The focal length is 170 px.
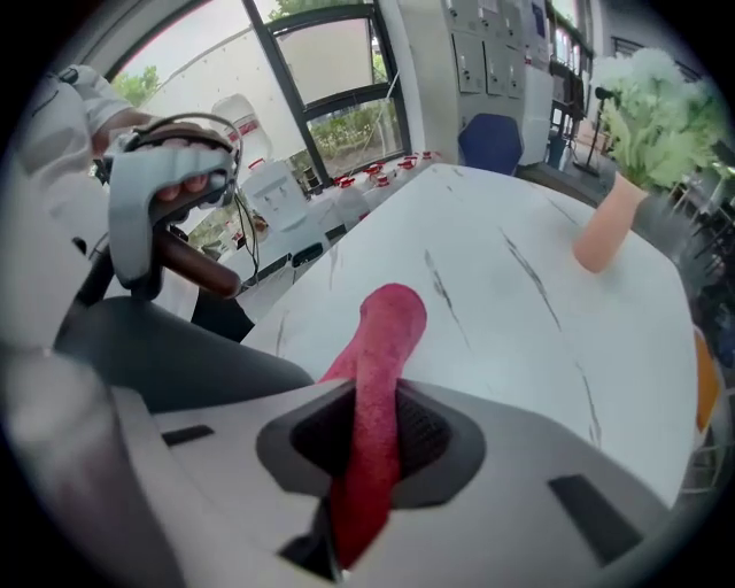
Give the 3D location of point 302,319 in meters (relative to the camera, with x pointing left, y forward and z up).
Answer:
(0.095, 0.219, -0.038)

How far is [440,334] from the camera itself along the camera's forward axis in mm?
168

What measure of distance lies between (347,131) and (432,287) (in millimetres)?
1872

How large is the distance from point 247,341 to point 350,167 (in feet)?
6.206

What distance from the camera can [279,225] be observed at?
1124 millimetres

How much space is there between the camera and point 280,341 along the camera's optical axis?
20.8 cm

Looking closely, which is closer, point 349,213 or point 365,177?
point 365,177

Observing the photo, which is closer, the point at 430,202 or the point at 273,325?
the point at 273,325

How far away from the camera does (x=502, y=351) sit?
142 millimetres

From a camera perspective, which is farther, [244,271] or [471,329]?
[244,271]

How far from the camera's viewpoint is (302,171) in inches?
52.24

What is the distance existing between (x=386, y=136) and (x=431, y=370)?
2086 mm

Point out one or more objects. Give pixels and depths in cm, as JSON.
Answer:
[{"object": "cloth", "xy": [385, 346], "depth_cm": 9.7}]

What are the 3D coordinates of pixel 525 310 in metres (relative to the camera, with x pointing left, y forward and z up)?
(-0.166, 0.155, -0.021)

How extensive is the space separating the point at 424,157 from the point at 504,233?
1.390 meters

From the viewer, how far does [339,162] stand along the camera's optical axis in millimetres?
1471

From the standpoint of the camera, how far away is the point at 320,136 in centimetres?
122.0

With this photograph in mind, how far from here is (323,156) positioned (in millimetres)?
1372
